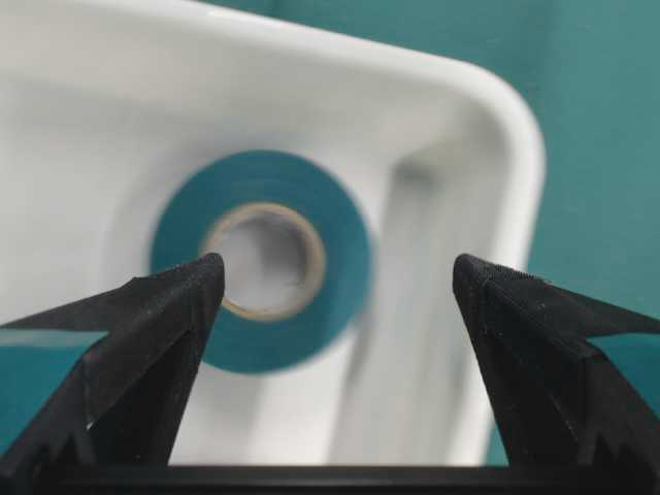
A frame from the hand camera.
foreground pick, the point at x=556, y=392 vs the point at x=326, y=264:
The point at x=556, y=392.
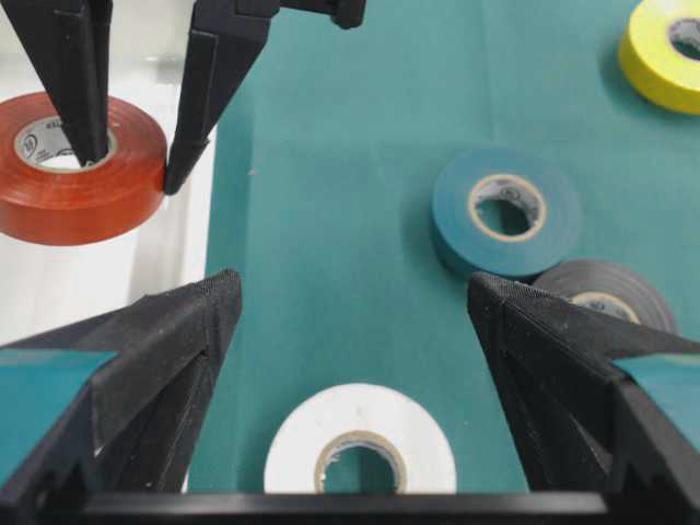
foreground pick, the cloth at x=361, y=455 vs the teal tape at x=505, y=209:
The cloth.
